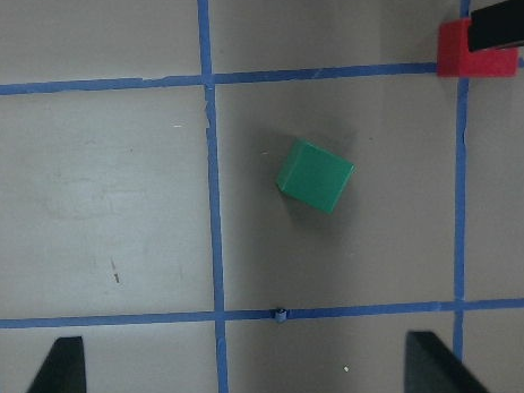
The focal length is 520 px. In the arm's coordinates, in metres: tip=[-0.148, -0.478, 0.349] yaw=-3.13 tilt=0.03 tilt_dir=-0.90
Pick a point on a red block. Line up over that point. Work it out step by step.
Red block: pixel (457, 61)
Going straight down, the gripper lands at: (221, 182)
Gap right in the image ≈ 0.203 m
Gap up in the image ≈ 0.108 m
Image right, in the arm's axes = (cos(yaw), sin(yaw)) = (cos(-3.13), sin(-3.13)) = (-1.000, -0.012)
Image up, in the arm's axes = (-sin(yaw), cos(yaw)) = (0.012, -1.000)
Move = gap right · image right + gap up · image up = 0.203 · (-1.000, -0.012) + 0.108 · (0.012, -1.000) = (-0.202, -0.110) m
Target = tip + move = (-0.148, -0.478) + (-0.202, -0.110) = (-0.350, -0.588) m
Length of the move = √((-0.202)² + (-0.110)²) = 0.230 m
Lined up before the move (within 0.02 m)? 0.230 ≥ 0.02, so no
